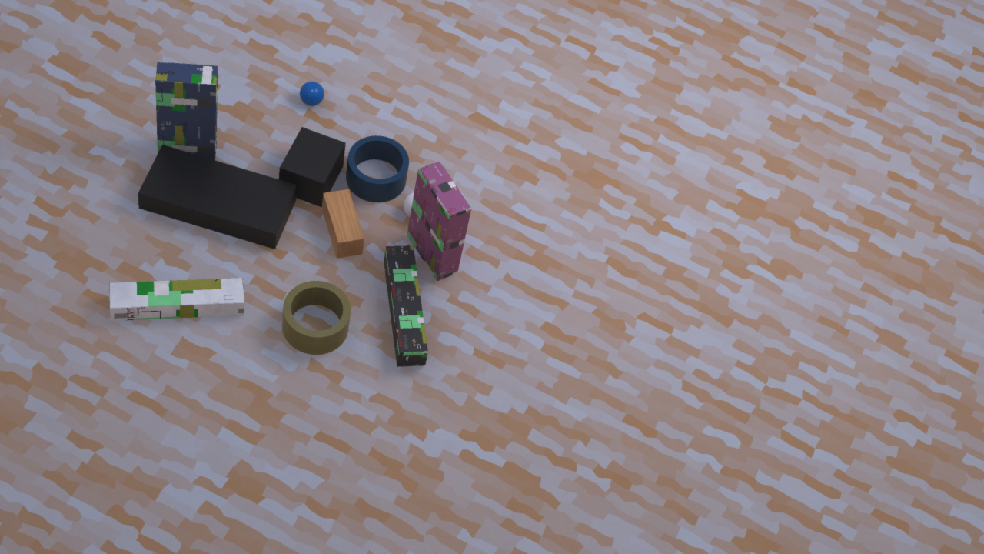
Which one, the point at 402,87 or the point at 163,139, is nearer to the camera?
the point at 163,139

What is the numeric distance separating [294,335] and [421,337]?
7.30 inches

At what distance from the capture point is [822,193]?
2.828 metres

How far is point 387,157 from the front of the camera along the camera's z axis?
2.729 m

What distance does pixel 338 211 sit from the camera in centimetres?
261.9

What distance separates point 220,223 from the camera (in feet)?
8.516

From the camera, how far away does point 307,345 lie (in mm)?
2499

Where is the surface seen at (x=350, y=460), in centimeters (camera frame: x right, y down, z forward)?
(-20.0, 25.9, 242.7)

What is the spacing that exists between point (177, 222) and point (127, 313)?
0.191 meters

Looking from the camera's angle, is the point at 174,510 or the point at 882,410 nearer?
the point at 174,510

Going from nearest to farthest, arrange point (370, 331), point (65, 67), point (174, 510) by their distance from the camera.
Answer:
1. point (174, 510)
2. point (370, 331)
3. point (65, 67)

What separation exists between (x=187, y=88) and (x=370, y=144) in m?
0.314

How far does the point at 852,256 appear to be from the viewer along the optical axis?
276.2cm

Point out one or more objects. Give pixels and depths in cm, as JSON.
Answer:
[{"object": "ball", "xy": [311, 93], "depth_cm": 275.1}]

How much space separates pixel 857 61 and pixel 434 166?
89.5 cm

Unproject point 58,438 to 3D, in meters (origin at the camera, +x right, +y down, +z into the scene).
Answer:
(-0.602, 0.224, 2.383)

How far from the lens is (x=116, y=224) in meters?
2.599

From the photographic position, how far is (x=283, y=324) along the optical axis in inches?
99.00
